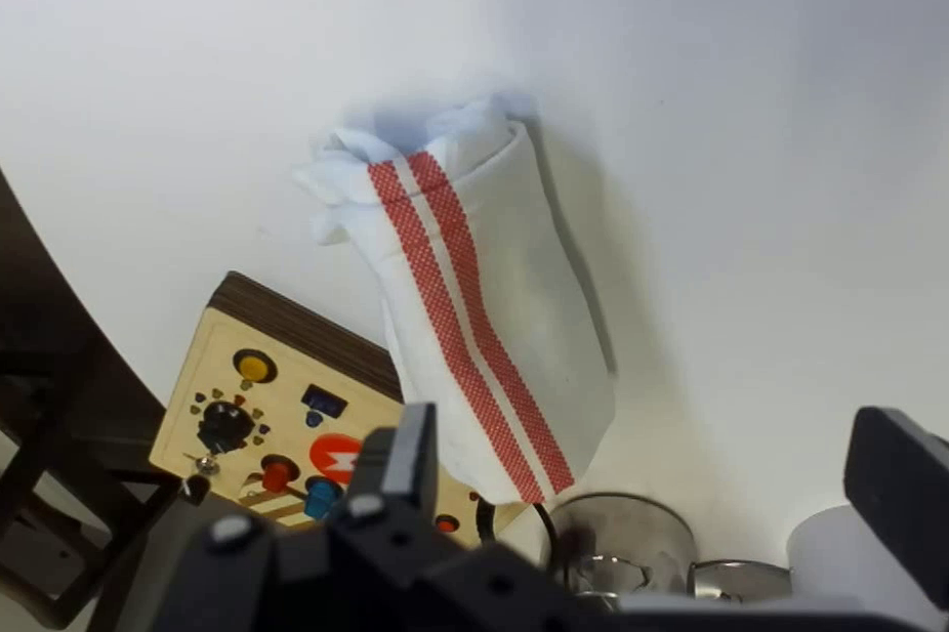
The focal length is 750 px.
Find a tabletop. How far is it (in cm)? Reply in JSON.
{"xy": [795, 234], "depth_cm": 31.8}
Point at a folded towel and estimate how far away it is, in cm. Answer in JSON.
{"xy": [479, 302], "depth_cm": 29.4}
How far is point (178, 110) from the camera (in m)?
0.33
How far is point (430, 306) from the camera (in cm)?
28.4
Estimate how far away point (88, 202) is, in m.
0.38
